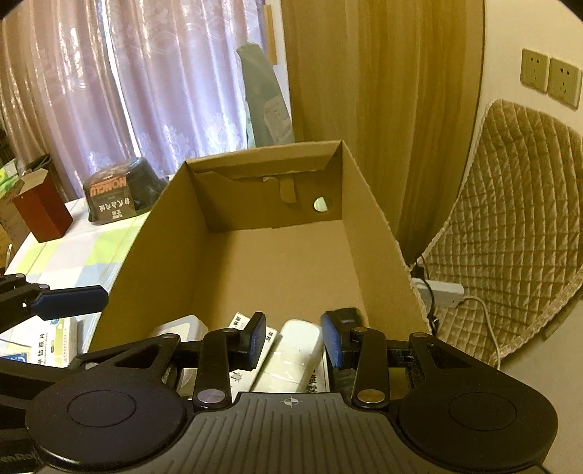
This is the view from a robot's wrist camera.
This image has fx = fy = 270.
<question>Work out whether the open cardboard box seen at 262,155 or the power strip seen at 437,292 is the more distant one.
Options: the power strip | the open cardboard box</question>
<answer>the power strip</answer>
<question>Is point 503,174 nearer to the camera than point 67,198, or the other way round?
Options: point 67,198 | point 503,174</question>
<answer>point 503,174</answer>
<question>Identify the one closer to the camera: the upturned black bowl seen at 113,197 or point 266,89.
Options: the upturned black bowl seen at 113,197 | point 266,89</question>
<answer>point 266,89</answer>
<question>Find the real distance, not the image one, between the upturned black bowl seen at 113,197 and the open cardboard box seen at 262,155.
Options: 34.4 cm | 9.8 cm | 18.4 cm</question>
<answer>34.4 cm</answer>
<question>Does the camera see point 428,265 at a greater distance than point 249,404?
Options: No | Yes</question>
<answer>Yes</answer>
